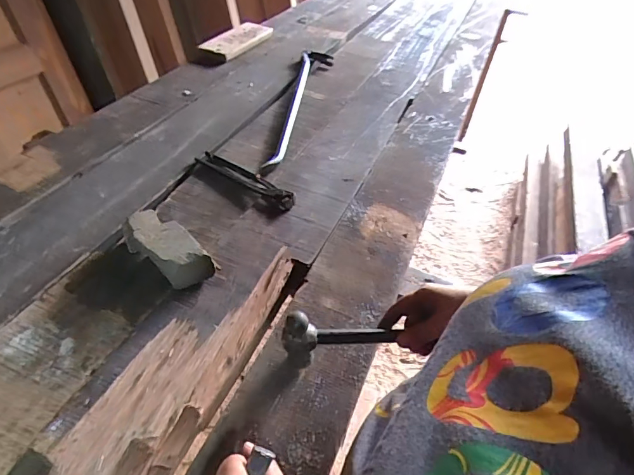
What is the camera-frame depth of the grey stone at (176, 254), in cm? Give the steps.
Edges: (130, 215), (207, 279)
Actual size parallel to the image plane ≈ 14.4 cm
Size in pixels = sqrt((207 - 130)^2 + (279 - 215)^2) = 100 px
Focal length ≈ 420 px
Depth = focal length * actual size / size in pixels = 420 * 14.4 / 100 = 60.5 cm
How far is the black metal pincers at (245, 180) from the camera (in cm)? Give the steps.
Edges: (204, 153), (293, 205)
Actual size parallel to the image plane ≈ 18.8 cm
Size in pixels = sqrt((293 - 204)^2 + (205 - 153)^2) = 103 px
Depth = focal length * actual size / size in pixels = 420 * 18.8 / 103 = 76.7 cm
